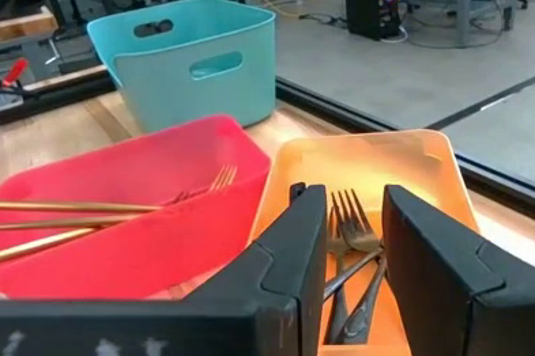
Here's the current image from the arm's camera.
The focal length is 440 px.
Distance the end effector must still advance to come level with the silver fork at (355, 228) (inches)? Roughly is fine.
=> 6
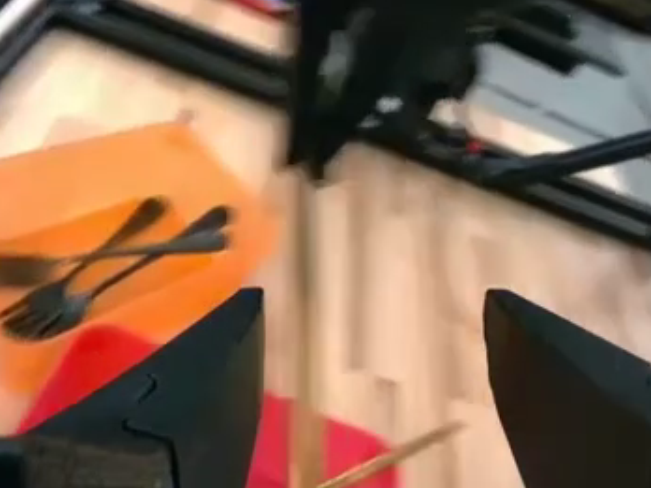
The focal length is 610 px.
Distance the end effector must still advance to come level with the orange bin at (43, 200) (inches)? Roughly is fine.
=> 11
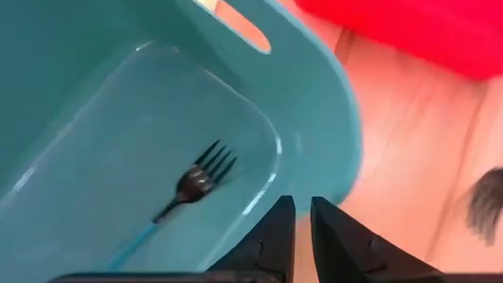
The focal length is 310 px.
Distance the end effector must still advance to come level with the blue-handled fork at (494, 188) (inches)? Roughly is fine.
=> 4
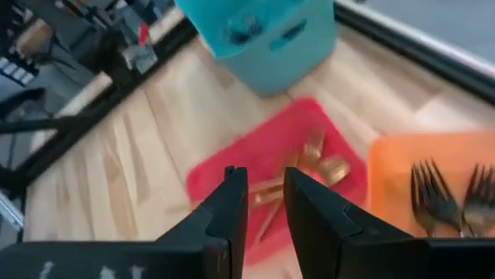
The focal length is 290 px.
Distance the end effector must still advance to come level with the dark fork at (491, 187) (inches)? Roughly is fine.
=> 5
